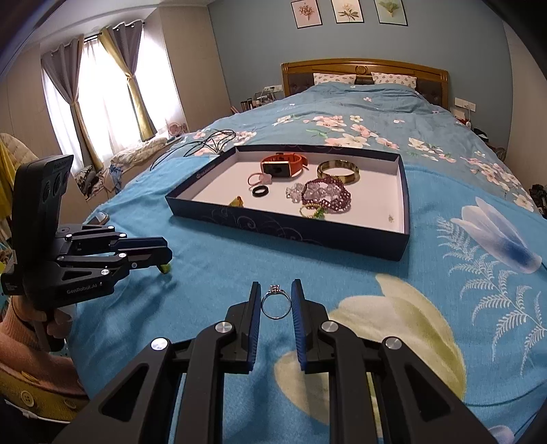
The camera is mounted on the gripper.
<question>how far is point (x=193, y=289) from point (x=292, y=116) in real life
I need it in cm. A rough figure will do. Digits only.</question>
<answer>91</answer>
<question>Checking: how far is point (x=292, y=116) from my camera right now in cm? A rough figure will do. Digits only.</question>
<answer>85</answer>
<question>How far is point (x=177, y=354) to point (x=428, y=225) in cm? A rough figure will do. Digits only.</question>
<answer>24</answer>
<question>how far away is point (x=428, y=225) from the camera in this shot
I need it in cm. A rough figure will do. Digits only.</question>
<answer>18</answer>
